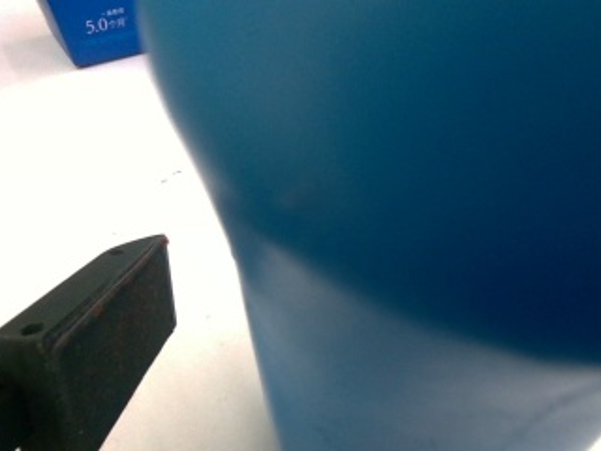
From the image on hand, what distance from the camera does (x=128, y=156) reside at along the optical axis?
277 millimetres

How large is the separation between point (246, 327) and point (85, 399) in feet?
0.40

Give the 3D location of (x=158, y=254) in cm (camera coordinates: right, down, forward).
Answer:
(-3.0, 0.6, 9.0)

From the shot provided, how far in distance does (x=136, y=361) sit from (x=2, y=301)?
16.0 centimetres

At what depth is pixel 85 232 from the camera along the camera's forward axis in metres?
0.23

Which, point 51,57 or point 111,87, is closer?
point 111,87

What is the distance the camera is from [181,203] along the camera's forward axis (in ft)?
0.80

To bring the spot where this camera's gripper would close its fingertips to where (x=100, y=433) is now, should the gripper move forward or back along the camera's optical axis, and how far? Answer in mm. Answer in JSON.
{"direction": "back", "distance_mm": 39}

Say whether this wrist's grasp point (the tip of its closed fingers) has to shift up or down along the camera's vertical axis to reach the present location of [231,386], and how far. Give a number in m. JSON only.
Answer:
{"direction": "down", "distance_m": 0.059}

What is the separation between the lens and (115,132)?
298 millimetres

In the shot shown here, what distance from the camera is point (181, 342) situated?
183 millimetres

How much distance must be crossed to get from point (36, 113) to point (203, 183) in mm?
168

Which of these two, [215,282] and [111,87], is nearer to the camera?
[215,282]

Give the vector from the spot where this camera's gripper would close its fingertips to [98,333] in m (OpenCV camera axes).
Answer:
(-0.050, 0.011, -0.042)

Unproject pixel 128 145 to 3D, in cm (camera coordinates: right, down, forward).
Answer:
(-11.6, -5.4, 28.6)

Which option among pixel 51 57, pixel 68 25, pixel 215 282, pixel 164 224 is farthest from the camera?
pixel 51 57

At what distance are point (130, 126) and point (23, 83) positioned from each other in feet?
0.41

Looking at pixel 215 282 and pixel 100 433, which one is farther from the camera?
pixel 215 282

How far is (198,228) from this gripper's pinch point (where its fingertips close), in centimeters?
13.9

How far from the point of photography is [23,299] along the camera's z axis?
202mm

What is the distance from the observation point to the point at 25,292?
0.671 ft

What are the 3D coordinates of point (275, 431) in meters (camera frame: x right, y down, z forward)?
(-0.009, 0.078, 0.155)

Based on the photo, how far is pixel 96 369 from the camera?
2.75 inches

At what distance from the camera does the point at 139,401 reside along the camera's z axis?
0.545 feet

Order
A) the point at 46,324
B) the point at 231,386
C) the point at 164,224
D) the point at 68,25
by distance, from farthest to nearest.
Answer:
1. the point at 68,25
2. the point at 164,224
3. the point at 231,386
4. the point at 46,324

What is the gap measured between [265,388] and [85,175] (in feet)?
0.60
